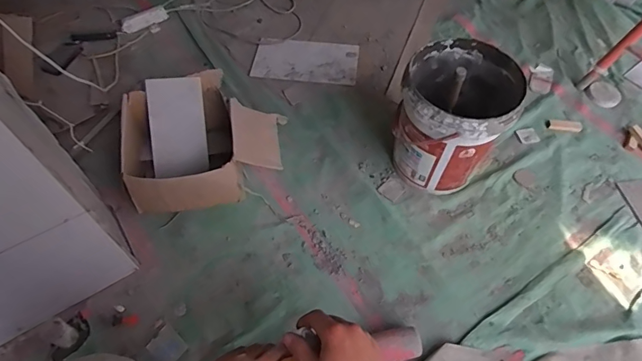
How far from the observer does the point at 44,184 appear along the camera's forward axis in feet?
2.561

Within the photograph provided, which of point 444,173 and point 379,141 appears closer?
point 444,173

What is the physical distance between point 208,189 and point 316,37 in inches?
35.04

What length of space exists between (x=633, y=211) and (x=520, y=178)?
335 millimetres

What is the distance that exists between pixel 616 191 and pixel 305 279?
101.3cm

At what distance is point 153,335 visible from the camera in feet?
3.430

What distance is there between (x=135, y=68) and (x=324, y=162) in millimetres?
849

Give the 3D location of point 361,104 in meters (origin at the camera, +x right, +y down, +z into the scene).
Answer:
(0.146, -0.276, 1.490)

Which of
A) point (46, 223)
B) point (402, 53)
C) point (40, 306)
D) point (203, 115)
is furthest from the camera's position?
point (402, 53)

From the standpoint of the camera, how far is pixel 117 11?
71.46 inches

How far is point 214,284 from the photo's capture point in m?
1.120

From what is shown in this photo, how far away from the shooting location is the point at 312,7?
1761mm

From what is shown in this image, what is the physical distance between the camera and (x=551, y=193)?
1.294 meters

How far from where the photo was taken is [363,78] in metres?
1.548

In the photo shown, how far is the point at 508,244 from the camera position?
119.0 cm

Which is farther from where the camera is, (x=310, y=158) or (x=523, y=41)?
(x=523, y=41)

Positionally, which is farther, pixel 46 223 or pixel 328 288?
pixel 328 288

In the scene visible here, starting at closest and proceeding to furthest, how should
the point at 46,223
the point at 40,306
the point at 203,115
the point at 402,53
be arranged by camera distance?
the point at 46,223 → the point at 40,306 → the point at 203,115 → the point at 402,53

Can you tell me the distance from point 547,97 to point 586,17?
24.02 inches

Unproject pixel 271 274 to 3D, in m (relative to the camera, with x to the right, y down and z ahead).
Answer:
(-0.136, 0.259, 1.131)

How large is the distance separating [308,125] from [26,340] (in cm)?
99.1

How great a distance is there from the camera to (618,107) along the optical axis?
1.491 metres

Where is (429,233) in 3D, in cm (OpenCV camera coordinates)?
(31.6, 15.5, 120.1)
